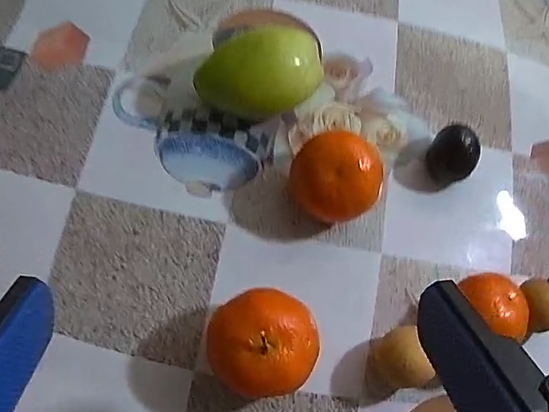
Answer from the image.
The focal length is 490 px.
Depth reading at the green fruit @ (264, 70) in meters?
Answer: 0.196 m
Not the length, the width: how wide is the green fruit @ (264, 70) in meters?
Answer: 0.037 m
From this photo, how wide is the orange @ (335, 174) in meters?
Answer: 0.036 m
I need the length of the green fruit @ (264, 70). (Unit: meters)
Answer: 0.054 m
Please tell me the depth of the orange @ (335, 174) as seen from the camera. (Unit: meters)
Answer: 0.180 m
